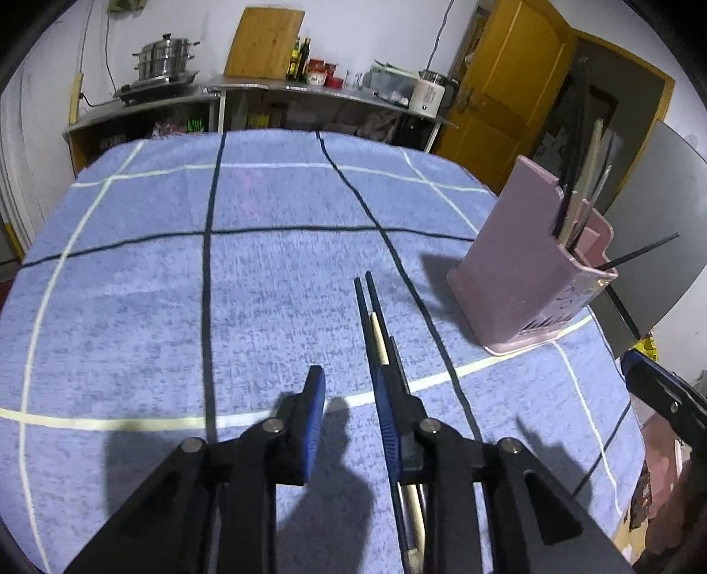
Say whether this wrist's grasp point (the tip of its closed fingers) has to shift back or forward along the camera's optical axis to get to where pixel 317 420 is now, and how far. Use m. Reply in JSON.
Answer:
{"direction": "back", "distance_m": 0.041}

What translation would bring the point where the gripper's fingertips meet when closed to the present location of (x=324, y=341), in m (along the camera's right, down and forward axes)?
(-0.016, -0.009, 0.047)

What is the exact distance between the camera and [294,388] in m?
0.153

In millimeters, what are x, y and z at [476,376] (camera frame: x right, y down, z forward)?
(97, 56, 188)

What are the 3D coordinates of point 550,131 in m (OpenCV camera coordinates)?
(2.561, -2.193, 2.222)

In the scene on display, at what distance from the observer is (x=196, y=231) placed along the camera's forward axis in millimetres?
208

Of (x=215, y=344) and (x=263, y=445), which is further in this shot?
(x=215, y=344)

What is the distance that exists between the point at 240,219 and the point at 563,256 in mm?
263

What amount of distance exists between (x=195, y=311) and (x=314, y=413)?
0.123 m

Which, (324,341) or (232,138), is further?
(232,138)

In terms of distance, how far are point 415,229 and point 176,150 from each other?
0.365 meters

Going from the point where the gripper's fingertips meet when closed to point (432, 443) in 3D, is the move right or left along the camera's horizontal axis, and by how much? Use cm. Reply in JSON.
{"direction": "right", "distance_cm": 2.4}

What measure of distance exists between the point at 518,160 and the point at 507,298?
0.362ft

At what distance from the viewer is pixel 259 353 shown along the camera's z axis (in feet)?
0.523

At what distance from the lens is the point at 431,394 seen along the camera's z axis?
6.74 inches

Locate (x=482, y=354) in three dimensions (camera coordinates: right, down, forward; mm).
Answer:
(110, 42, 204)

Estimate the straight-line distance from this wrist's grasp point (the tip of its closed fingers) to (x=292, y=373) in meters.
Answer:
0.045

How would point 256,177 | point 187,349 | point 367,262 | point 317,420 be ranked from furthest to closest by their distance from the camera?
1. point 256,177
2. point 367,262
3. point 187,349
4. point 317,420

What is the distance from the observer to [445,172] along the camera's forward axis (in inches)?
18.68

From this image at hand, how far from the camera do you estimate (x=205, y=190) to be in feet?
0.820

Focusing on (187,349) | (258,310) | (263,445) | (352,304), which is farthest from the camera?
(352,304)

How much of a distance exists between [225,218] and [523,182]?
0.255 meters

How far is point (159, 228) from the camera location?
198mm

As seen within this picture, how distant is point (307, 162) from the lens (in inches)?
13.55

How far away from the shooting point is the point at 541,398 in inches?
7.41

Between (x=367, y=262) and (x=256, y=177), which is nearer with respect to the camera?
(x=367, y=262)

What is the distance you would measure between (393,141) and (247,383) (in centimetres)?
171.3
